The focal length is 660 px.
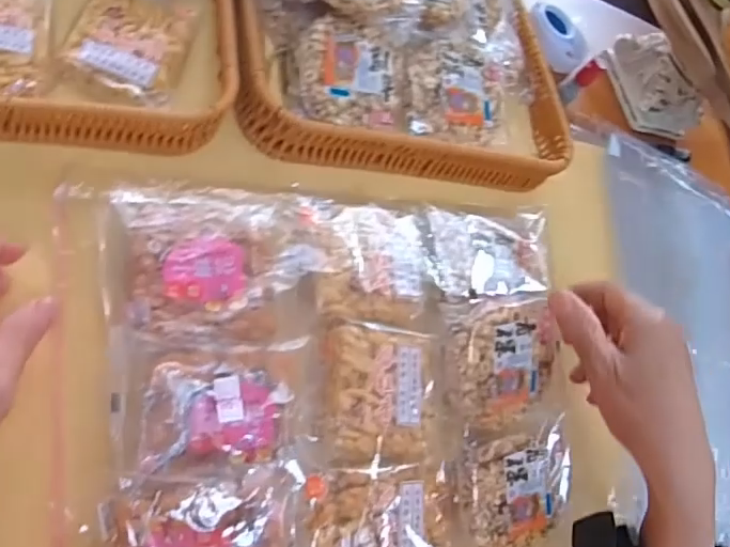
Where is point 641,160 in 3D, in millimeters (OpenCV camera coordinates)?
(248, -96, 536)

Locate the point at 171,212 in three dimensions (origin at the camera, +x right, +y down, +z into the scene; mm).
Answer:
(-101, -33, 334)

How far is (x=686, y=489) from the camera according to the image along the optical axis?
32.0 cm

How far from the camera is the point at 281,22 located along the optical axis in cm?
40.3

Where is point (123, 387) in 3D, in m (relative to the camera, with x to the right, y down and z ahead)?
(-0.116, 0.056, 0.301)

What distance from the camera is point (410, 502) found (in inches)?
13.42

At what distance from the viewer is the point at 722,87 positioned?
1.458 ft

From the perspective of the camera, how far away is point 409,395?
1.186ft

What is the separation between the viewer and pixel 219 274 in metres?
0.336

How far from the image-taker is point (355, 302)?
1.203 feet

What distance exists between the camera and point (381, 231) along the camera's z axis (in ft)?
1.253

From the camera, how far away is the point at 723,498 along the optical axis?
49.7cm
